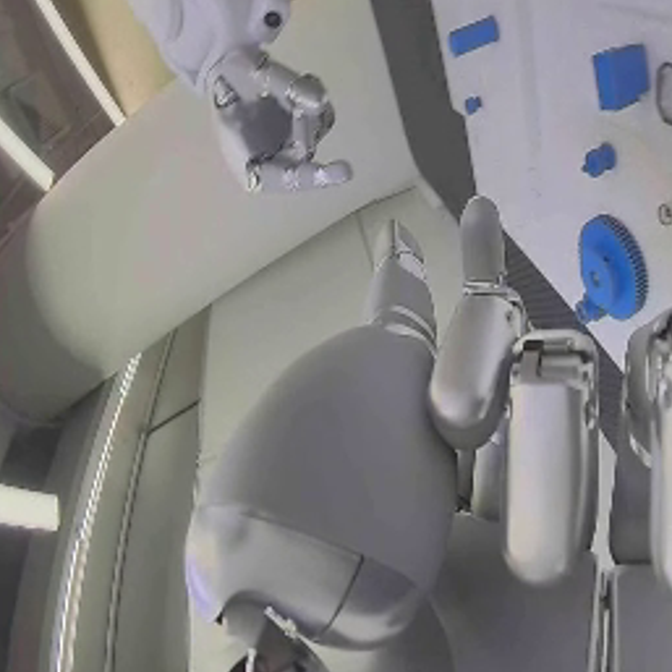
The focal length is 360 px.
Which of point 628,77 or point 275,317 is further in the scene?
point 275,317

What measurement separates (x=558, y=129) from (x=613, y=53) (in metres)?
0.107

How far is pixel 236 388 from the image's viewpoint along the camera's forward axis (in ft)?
4.660

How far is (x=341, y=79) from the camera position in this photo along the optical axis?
1344 millimetres

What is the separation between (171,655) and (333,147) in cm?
193.1

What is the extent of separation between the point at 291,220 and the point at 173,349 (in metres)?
1.316

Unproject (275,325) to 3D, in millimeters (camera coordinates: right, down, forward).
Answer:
(-257, -34, 1523)

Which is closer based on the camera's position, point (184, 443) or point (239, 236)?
point (239, 236)

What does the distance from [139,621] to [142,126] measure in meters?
1.726

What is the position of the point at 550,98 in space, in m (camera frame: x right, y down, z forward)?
(0.140, -0.130, 0.187)

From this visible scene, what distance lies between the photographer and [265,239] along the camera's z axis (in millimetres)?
1594

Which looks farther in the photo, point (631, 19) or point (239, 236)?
point (239, 236)

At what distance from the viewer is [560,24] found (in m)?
0.143

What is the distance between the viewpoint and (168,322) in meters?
1.657

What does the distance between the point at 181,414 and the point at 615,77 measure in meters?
2.215

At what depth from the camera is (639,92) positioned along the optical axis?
0.334 feet

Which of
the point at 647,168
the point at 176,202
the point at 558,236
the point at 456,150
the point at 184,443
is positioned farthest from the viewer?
the point at 184,443

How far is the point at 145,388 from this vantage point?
2.208 m

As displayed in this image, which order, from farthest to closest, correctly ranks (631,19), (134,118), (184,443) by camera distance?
(184,443)
(134,118)
(631,19)

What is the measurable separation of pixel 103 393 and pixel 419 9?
2.191m

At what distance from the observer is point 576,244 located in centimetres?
22.9

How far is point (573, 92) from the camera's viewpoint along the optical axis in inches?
6.30

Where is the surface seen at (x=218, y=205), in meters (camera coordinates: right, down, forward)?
(-0.506, -0.428, 1.438)
